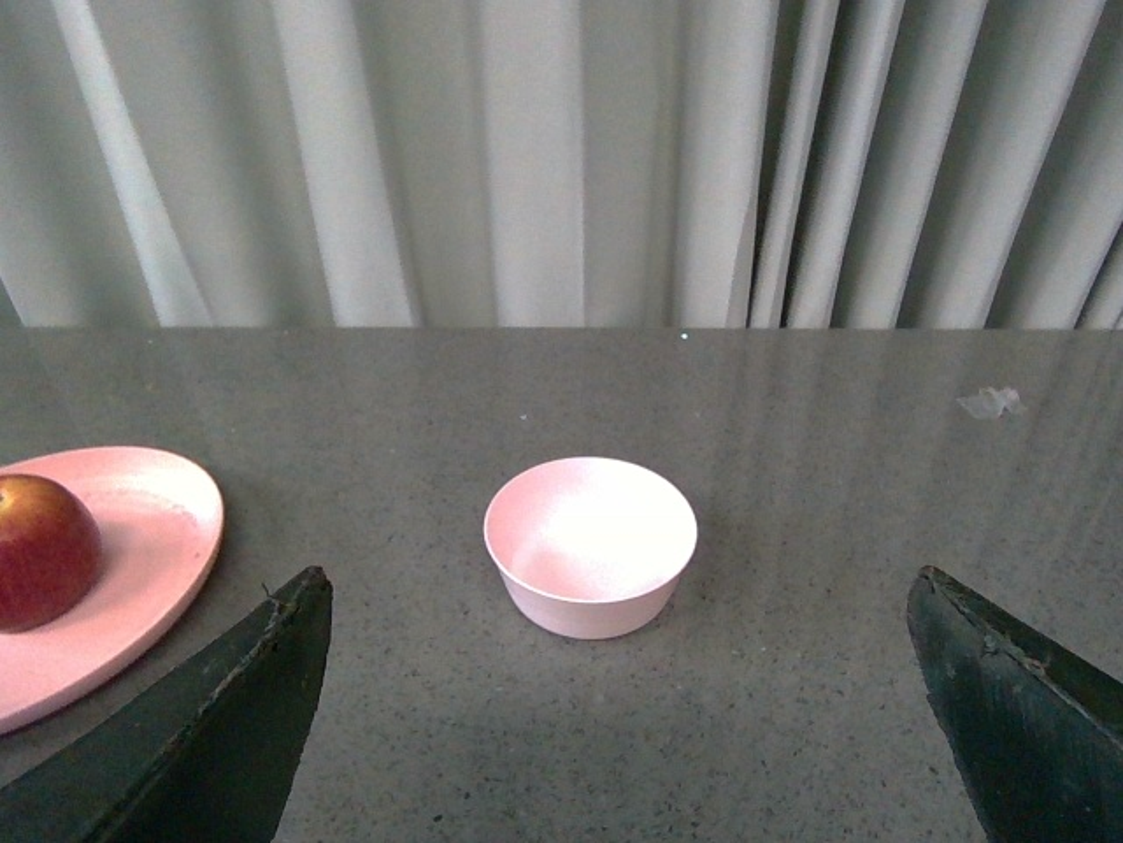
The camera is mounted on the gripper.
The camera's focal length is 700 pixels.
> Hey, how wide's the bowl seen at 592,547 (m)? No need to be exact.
0.12 m
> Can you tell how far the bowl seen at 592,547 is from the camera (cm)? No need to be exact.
45 cm
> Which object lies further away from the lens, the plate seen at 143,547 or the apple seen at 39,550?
The plate
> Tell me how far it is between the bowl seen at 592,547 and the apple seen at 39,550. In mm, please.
309 mm
